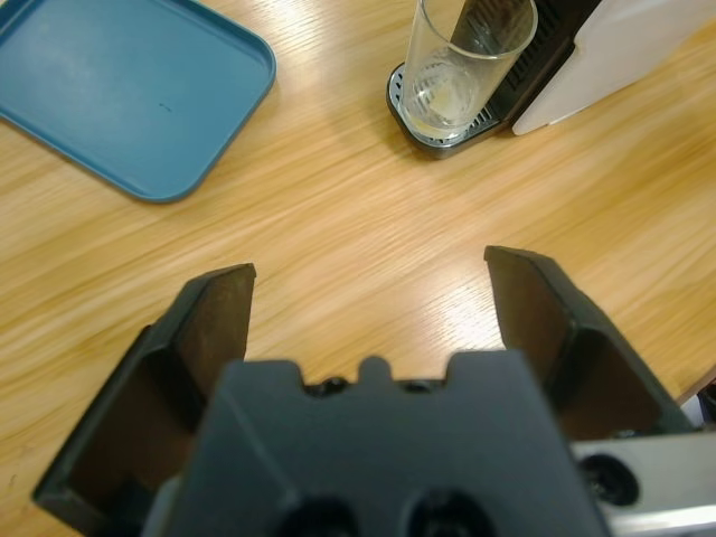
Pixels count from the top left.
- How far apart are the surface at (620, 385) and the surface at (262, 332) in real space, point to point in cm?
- Roughly 22.7 centimeters.
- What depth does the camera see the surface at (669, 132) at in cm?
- Roughly 32.3 centimeters.
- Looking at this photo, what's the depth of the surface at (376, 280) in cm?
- Roughly 26.8 centimeters.
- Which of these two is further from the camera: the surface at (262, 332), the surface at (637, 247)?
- The surface at (637, 247).
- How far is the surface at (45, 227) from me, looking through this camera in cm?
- Roughly 24.5 centimeters.
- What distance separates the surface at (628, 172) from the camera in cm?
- Roughly 31.0 centimeters.
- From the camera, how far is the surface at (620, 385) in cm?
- Roughly 6.9 centimeters.
